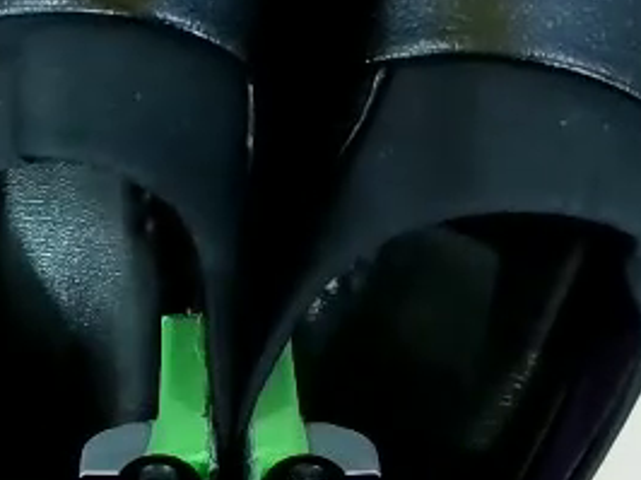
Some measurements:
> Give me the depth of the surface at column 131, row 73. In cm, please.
The distance from the camera to the surface at column 131, row 73 is 9.4 cm.
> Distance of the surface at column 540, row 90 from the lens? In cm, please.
The surface at column 540, row 90 is at a depth of 9.9 cm.
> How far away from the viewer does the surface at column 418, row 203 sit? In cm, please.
In camera coordinates, the surface at column 418, row 203 has a depth of 9.8 cm.
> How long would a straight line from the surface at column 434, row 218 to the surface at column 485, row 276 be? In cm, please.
The vector from the surface at column 434, row 218 to the surface at column 485, row 276 has a length of 3.3 cm.
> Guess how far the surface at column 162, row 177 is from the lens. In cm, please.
The distance between the lens and the surface at column 162, row 177 is 9.4 cm.
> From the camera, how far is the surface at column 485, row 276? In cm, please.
Seen from the camera, the surface at column 485, row 276 lies at a depth of 12.7 cm.
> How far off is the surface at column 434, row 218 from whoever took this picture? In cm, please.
From where the picture was taken, the surface at column 434, row 218 is about 9.7 cm away.
